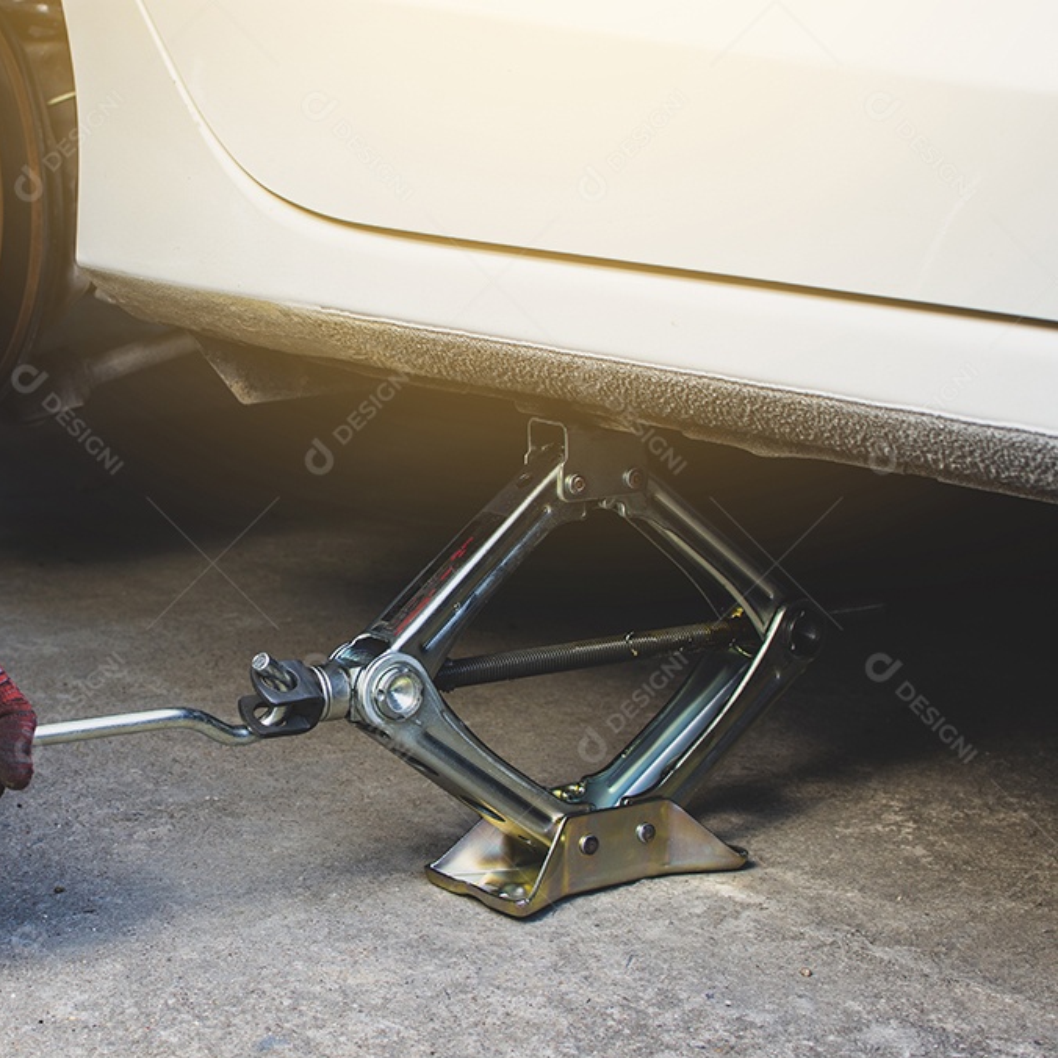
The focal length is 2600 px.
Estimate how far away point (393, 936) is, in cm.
117.2
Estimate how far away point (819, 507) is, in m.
1.728
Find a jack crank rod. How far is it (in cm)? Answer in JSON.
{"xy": [41, 739], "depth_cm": 111.5}
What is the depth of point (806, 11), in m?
1.014
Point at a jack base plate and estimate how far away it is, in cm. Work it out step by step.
Pixel: (578, 856)
Edges: (429, 877), (744, 853)
Size in pixels = √((744 − 429)² + (877 − 853)²) = 316 px
Physical size ≈ 14.7 cm
Distance from the camera = focal length × physical size ÷ size in pixels = 2600 × 14.7 ÷ 316 = 120.9 cm
